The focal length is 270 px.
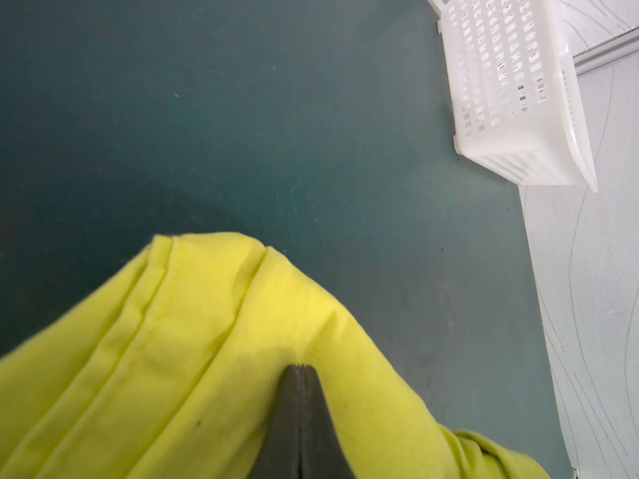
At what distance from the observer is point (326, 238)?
0.155 metres

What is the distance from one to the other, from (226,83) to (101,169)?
6.4cm

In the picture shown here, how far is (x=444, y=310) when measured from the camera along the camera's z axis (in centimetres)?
25.1

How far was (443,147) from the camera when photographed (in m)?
0.292

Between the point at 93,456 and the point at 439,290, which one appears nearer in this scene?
the point at 93,456

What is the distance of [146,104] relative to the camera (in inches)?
3.78

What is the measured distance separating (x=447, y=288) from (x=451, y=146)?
0.151 meters

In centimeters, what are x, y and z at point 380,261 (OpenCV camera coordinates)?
(4.1, 1.4, 19.0)

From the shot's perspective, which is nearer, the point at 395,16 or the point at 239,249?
the point at 239,249

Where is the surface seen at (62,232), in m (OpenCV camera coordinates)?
(-0.079, -0.002, 0.077)

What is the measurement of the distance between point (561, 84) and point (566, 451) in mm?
638

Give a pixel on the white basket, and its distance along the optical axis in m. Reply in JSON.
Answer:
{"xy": [510, 90], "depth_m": 0.287}

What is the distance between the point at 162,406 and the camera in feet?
0.247

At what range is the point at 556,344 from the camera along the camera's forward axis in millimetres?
586

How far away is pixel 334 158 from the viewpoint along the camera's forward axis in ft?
0.548

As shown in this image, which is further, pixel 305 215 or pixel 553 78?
pixel 553 78

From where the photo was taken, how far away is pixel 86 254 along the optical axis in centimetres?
8.1

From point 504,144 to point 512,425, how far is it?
313 millimetres
